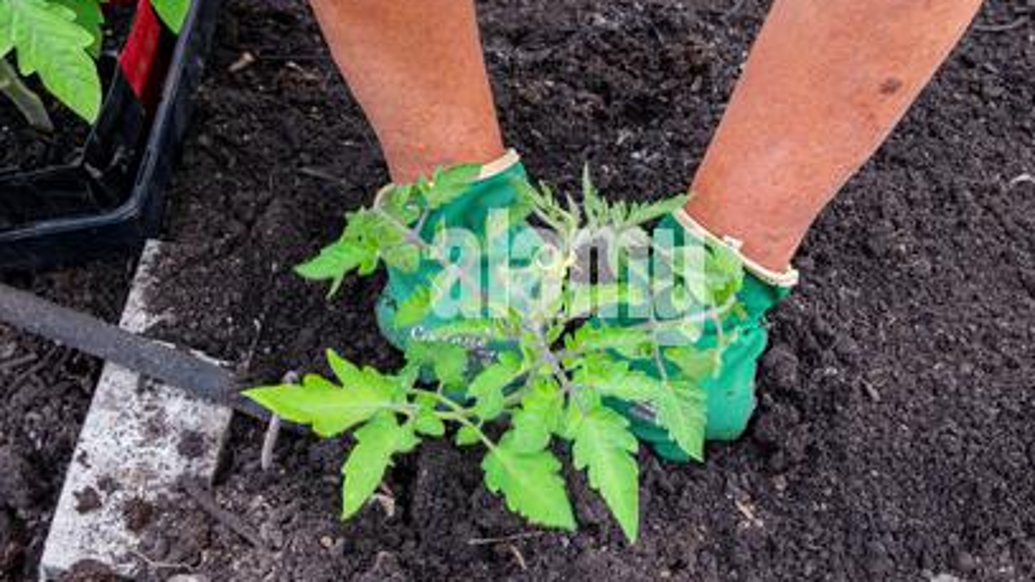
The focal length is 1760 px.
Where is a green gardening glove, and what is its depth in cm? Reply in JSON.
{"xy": [733, 357], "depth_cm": 112.1}
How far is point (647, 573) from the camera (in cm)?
111.4
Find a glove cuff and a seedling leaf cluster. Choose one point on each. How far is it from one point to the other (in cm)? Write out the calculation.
Glove cuff: at (484, 174), depth ≈ 111.8 cm
Seedling leaf cluster: at (527, 346), depth ≈ 99.0 cm
Difference in the image plane ≈ 11.1 cm
Depth difference = 111.8 - 99.0 = 12.8 cm
Straight-line distance = √(difference in the image plane² + depth difference²) = √(11.1² + 12.8²) = 16.9 cm
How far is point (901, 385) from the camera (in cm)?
119.9
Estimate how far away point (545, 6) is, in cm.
144.4
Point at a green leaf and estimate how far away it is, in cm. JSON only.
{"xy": [331, 397], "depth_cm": 97.6}
